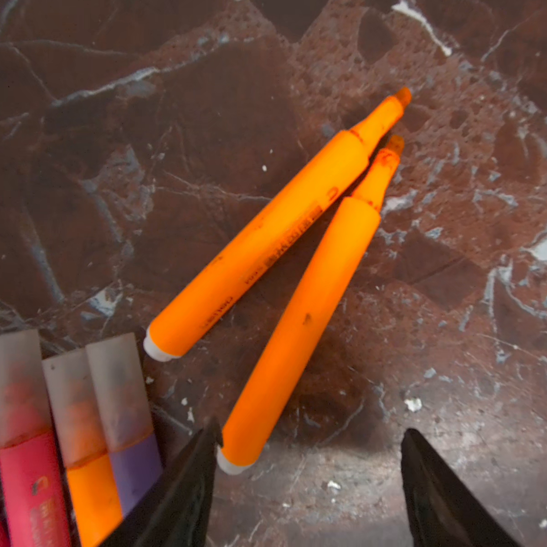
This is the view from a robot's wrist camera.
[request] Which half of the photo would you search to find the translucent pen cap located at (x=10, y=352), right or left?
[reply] Left
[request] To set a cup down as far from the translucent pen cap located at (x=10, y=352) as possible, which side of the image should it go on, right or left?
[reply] Right
